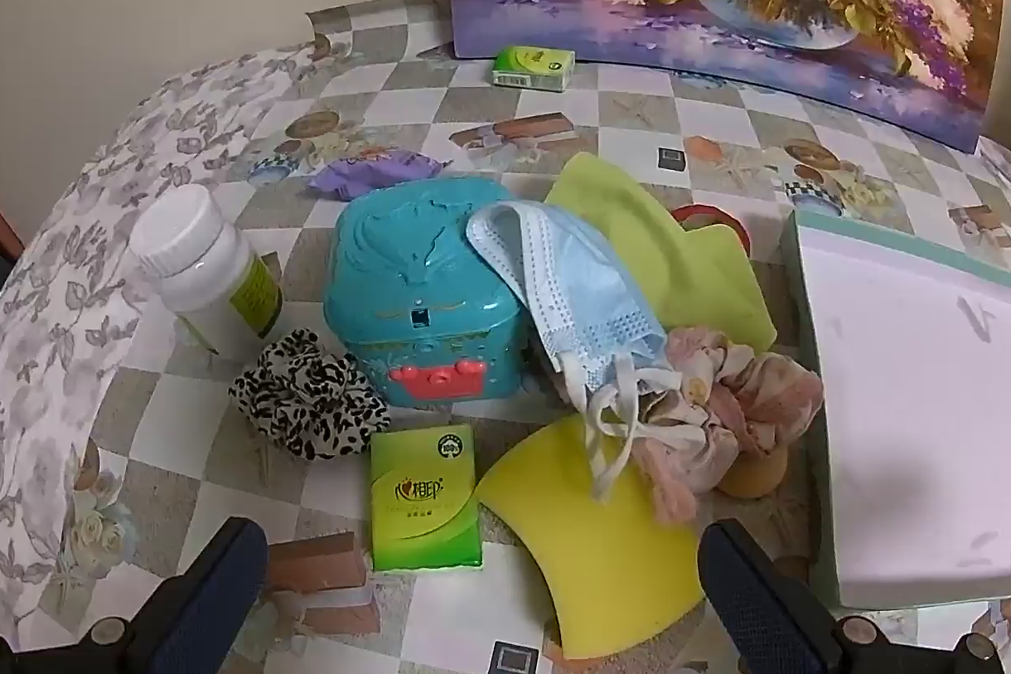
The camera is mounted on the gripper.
Query: To tow the green tissue pack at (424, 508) over to the white bottle at (203, 269), which way should the robot drag it, right or left?
Result: left
Query: Would nudging the camera rightward bring the black-and-white spotted scrunchie closer to the middle of the view?
Result: no
Query: If someone at the camera is told to take the rightmost of the two, which do they pick, the green tissue pack or the white bottle at (203, 269)?
Result: the green tissue pack
Query: Does a rightward nudge carry the black-and-white spotted scrunchie toward the centre or away from the centre of the image?
Result: toward the centre
